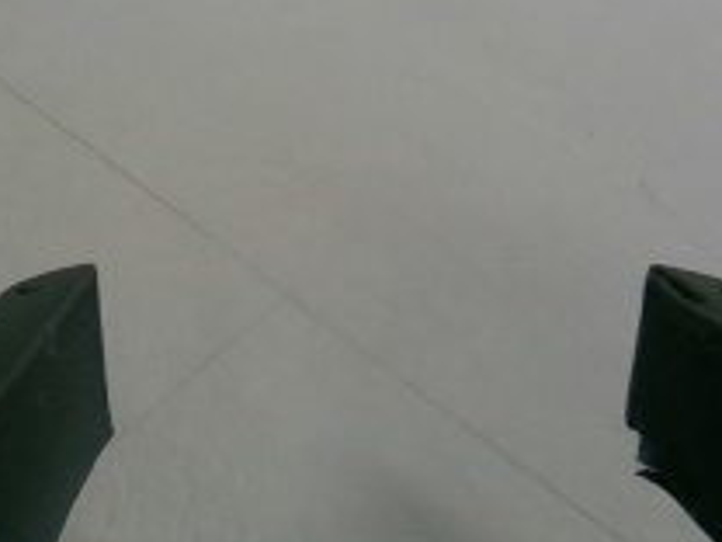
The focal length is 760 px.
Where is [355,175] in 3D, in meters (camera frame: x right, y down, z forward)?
(-0.002, -0.026, 0.205)

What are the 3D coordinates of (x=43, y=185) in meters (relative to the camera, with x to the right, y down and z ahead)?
(-0.087, -0.023, 0.200)

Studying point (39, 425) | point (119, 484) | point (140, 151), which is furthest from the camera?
point (140, 151)

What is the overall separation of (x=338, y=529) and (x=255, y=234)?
0.258 feet

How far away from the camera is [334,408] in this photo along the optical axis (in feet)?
0.52

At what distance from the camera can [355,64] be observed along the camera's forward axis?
237 mm

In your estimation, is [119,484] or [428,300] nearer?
[119,484]

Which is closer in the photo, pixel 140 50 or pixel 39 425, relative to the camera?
pixel 39 425

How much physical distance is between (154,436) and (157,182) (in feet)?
0.25

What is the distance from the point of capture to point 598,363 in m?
0.17

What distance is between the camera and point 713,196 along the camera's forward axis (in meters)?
0.20

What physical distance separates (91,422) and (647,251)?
0.476 feet

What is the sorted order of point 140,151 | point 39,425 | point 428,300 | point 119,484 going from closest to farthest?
point 39,425
point 119,484
point 428,300
point 140,151

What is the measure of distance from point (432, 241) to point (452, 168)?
2.8 centimetres

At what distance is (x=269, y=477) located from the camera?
149 mm

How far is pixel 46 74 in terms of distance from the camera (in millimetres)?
232

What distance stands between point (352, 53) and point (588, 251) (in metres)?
0.10

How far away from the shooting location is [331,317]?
0.17 meters

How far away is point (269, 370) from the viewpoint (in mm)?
165

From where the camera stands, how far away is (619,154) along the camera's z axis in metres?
0.21

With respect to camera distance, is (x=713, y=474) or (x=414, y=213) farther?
(x=414, y=213)

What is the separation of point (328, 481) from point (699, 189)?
12.7 cm

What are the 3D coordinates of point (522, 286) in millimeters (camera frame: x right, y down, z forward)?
(38, 4, 182)
